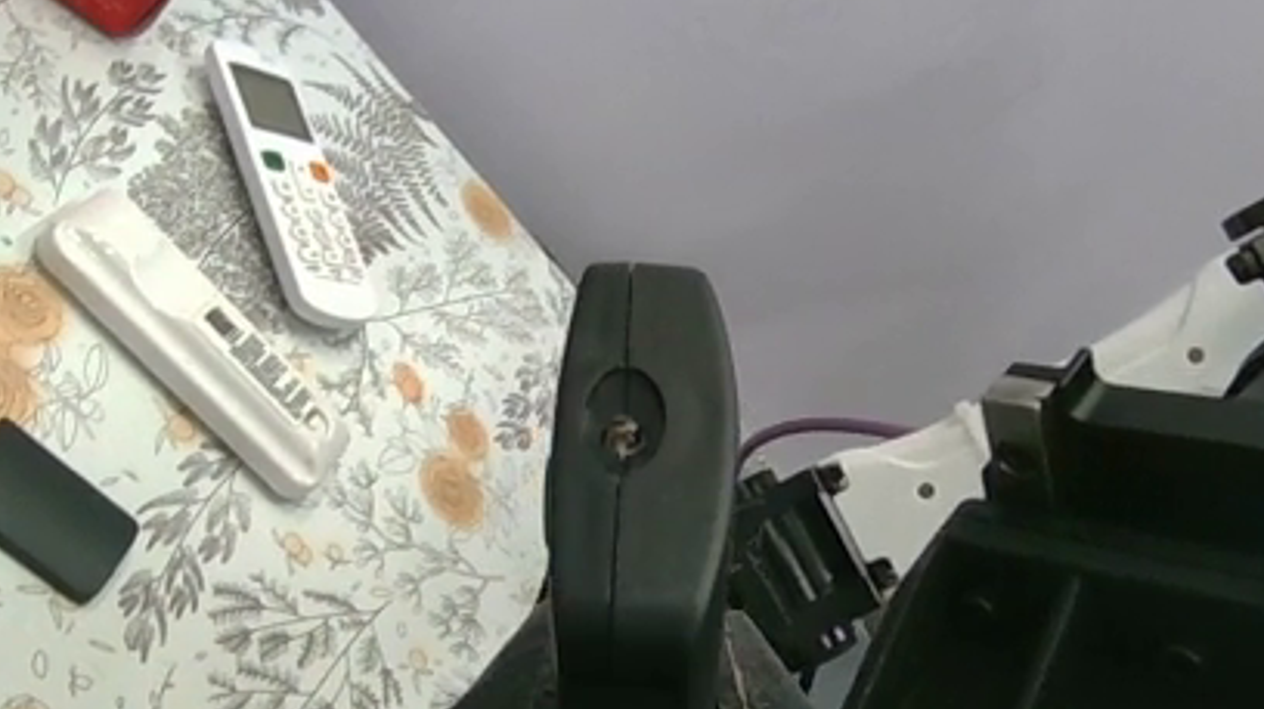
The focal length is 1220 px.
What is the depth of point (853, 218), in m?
0.757
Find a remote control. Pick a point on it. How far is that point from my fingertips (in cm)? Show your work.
Where the fingertips would meet: at (646, 629), depth ≈ 14.9 cm
Remote control: at (100, 246), depth ≈ 43.1 cm
Ahead = object depth - fingertip depth = 43.1 - 14.9 = 28.2 cm
Right of the fingertips ≈ -19.7 cm
Down from the fingertips ≈ -10.2 cm
Total distance = √(ahead² + right² + down²) = √(28.2² + (-19.7)² + (-10.2)²) = 35.9 cm
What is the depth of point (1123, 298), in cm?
75.8
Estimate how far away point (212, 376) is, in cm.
44.8
